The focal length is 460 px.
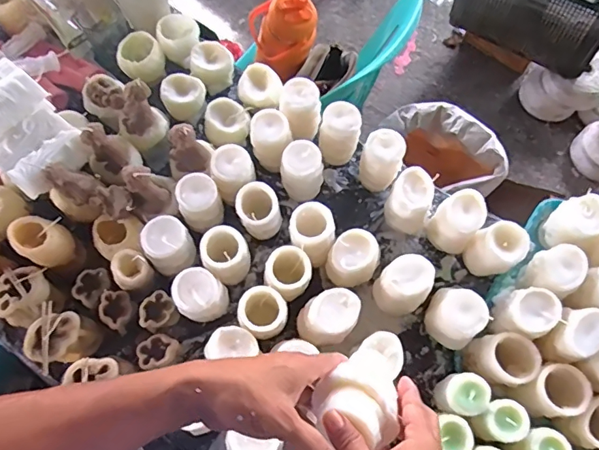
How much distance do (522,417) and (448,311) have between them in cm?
15.1

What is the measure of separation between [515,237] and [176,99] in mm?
553

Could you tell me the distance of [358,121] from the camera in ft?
2.266

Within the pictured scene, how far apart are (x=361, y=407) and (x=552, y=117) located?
1495 mm

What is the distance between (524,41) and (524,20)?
74mm

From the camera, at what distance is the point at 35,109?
669mm

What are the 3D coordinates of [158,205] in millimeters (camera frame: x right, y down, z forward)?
(-201, -27, 670)

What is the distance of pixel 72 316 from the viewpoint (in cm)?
61.0

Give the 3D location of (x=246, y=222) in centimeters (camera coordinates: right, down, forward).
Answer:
(-7.3, -0.4, 65.1)

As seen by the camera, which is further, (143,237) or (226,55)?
(226,55)

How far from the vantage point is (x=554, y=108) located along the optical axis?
1.522 metres

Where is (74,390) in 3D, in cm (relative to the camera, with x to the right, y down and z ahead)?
(-17.1, 12.6, 35.9)

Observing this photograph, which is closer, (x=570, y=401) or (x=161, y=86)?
(x=570, y=401)

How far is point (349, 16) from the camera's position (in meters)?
1.781

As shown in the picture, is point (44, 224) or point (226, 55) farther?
point (226, 55)

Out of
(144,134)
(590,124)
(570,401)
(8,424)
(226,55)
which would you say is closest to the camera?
(8,424)

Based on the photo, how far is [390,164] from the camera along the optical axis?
27.09 inches

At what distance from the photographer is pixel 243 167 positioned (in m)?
0.671

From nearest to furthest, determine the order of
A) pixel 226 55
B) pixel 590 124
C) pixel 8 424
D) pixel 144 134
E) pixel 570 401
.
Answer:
pixel 8 424
pixel 570 401
pixel 144 134
pixel 226 55
pixel 590 124

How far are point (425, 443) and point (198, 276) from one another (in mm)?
351

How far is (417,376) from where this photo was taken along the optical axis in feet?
2.221

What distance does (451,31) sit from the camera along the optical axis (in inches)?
68.18

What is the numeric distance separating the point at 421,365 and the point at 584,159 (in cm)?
117.3
